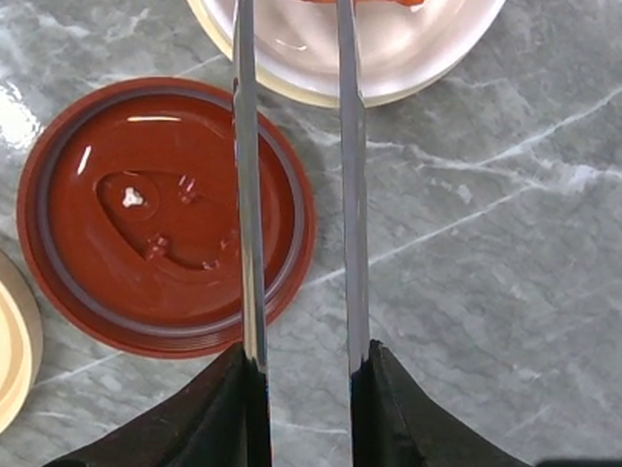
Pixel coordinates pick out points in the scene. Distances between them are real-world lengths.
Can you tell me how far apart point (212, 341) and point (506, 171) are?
0.15 m

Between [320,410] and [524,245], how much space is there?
130 millimetres

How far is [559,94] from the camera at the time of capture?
0.879 feet

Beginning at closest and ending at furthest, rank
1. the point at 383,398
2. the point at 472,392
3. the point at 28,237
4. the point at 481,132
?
the point at 383,398 < the point at 28,237 < the point at 481,132 < the point at 472,392

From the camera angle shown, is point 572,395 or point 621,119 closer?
point 621,119

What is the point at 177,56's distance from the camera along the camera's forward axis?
0.812 feet

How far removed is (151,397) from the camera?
0.945 ft

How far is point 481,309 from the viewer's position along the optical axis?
0.962 feet

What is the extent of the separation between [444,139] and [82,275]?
16.6 cm

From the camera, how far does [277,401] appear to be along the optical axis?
29.6 cm

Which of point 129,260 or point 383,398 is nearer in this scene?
point 383,398

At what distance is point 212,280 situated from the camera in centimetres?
26.5

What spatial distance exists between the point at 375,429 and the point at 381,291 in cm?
18.2

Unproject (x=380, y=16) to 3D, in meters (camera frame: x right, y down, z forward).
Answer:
(0.025, -0.079, 0.225)

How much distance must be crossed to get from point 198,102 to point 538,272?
177 mm

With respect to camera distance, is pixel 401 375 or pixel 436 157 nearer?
pixel 401 375

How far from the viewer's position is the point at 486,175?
0.28 m

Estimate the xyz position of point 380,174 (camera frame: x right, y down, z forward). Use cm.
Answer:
(3.1, -2.6, 26.9)

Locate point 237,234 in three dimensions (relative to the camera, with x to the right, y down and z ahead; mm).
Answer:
(-31, 1, 261)

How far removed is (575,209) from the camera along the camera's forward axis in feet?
0.93

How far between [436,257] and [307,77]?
11.9 centimetres

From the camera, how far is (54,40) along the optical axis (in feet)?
0.79

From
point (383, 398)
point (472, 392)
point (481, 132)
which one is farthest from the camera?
point (472, 392)
